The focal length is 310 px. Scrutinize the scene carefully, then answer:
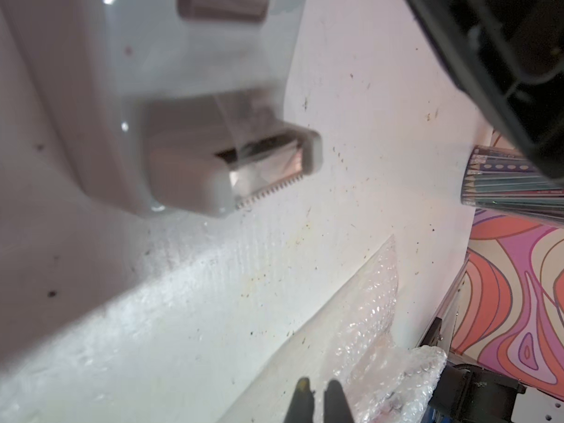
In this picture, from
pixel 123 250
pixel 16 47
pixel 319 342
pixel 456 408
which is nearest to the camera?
pixel 16 47

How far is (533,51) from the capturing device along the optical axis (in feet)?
0.221

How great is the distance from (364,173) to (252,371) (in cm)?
12.1

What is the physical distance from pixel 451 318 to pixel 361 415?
53.1 cm

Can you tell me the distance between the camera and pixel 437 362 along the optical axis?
0.266m

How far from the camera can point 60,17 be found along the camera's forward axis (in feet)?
0.174

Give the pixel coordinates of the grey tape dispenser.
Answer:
(182,140)

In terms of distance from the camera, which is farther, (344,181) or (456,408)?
(456,408)

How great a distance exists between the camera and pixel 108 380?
0.101 meters

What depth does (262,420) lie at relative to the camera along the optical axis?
0.172 metres

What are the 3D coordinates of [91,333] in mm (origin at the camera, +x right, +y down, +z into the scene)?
(-54, 33, 95)

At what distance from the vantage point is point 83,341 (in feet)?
0.306

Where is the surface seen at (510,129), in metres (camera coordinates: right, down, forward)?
(0.056, -0.019, 0.071)

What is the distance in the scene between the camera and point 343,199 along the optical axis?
0.582ft

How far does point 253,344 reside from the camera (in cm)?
15.0

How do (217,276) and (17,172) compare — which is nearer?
(17,172)

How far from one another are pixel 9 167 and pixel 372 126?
16.1 centimetres

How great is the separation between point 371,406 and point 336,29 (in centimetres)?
23.1
